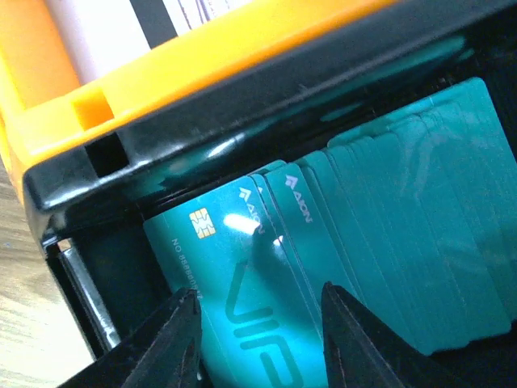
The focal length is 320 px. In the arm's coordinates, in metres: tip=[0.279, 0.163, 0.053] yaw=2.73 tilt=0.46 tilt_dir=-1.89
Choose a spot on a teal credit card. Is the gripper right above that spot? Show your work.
Teal credit card: at (216, 246)
Where the gripper would land: (263, 283)
Error right in the image ≈ -0.018 m
Error up in the image ≈ 0.014 m
Image right, in the arm's axes = (cos(yaw), sin(yaw)) = (cos(2.73), sin(2.73)) = (-0.916, 0.400)
Image up, in the arm's axes = (-sin(yaw), cos(yaw)) = (-0.400, -0.916)
Move = error right * image right + error up * image up = -0.018 * (-0.916, 0.400) + 0.014 * (-0.400, -0.916) = (0.011, -0.020) m
Goal = tip + move = (0.279, 0.163) + (0.011, -0.020) = (0.290, 0.143) m
Length of the move = sqrt(0.011^2 + (-0.020)^2) = 0.023 m
Lined up (within 0.02 m)? 0.023 >= 0.02, so no
